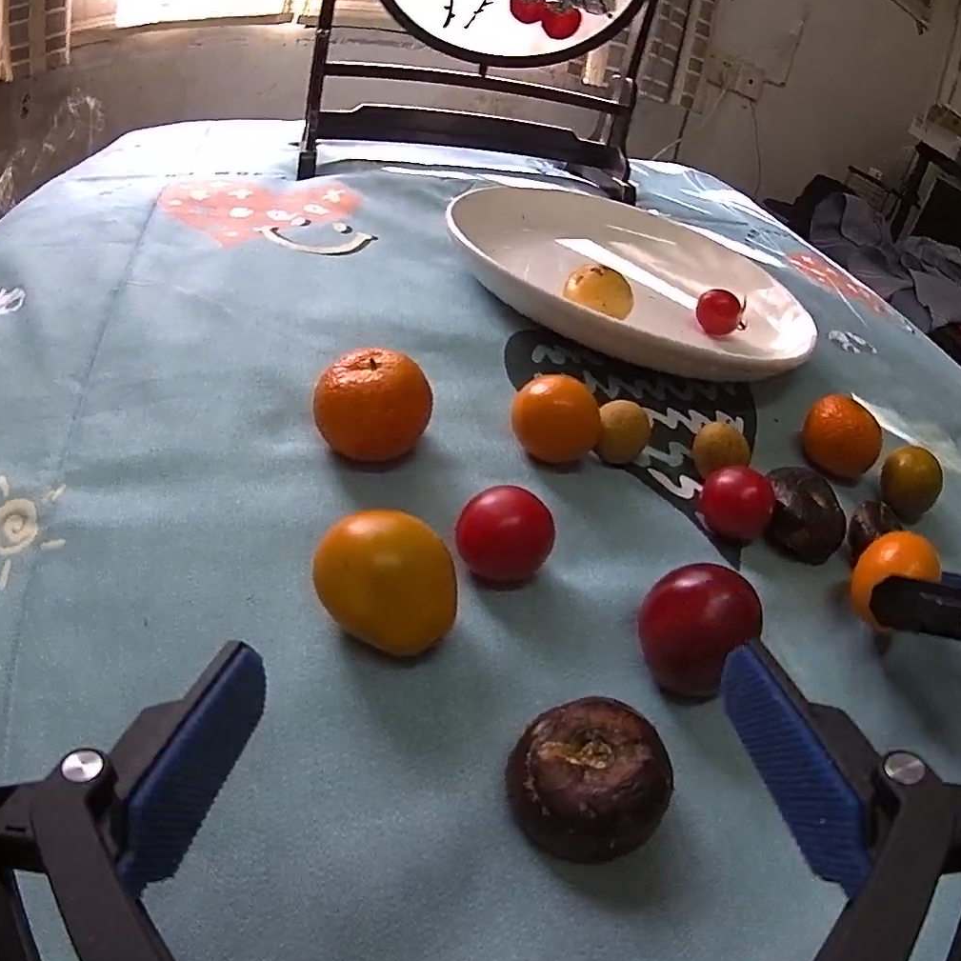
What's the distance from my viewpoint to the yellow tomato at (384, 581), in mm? Maybe 144 millimeters.
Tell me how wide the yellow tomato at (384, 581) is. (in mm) It measures about 42 millimeters.
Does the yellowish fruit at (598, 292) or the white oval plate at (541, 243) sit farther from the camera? The white oval plate lies farther out.
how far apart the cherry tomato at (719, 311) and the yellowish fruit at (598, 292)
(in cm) approx 9.7 centimeters
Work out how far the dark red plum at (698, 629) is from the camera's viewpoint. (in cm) 15.1 centimeters, roughly.
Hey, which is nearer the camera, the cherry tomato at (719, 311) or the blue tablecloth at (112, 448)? Looks like the blue tablecloth.
